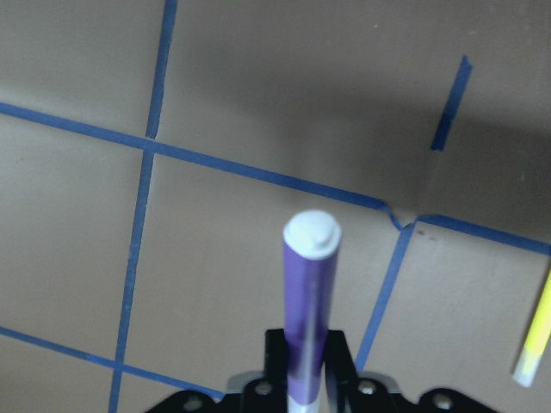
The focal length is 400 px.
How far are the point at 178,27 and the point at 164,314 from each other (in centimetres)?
27.0

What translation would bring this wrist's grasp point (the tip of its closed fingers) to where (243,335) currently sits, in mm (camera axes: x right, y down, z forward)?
(-48, 72, 239)

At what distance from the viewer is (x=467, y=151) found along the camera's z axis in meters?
0.326

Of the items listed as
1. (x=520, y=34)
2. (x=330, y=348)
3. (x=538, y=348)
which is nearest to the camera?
(x=330, y=348)

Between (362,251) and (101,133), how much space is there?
0.259m

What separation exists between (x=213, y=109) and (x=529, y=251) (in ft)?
0.979

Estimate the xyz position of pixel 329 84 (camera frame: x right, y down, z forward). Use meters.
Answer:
(0.041, -0.099, 0.325)

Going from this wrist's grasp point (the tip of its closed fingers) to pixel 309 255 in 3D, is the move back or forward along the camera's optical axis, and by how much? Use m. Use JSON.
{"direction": "back", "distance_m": 0.054}

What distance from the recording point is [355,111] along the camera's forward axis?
328 mm

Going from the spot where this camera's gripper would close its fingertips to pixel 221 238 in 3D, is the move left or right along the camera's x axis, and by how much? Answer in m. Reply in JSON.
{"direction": "left", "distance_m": 0.066}

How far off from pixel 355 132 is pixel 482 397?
0.944 ft

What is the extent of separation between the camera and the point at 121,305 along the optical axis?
40.6 centimetres

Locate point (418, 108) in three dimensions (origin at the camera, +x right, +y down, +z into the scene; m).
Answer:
(0.113, -0.079, 0.322)

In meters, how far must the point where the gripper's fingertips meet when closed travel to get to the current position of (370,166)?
0.211

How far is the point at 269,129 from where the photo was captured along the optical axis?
340 mm

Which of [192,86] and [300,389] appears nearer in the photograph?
[300,389]

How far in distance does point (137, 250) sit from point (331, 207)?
192 millimetres

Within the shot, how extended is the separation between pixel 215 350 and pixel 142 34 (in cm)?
30.5

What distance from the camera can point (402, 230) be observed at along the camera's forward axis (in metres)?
0.351

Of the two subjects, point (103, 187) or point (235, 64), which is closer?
point (235, 64)

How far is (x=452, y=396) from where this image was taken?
105mm

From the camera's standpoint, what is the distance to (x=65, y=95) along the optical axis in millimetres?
353

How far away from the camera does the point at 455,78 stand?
31.3cm

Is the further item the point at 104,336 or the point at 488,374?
the point at 104,336

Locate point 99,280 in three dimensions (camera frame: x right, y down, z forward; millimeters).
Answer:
(-181, 76, 401)

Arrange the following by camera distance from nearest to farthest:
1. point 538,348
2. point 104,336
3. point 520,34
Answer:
point 520,34 < point 538,348 < point 104,336

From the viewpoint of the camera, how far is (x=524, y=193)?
1.083ft
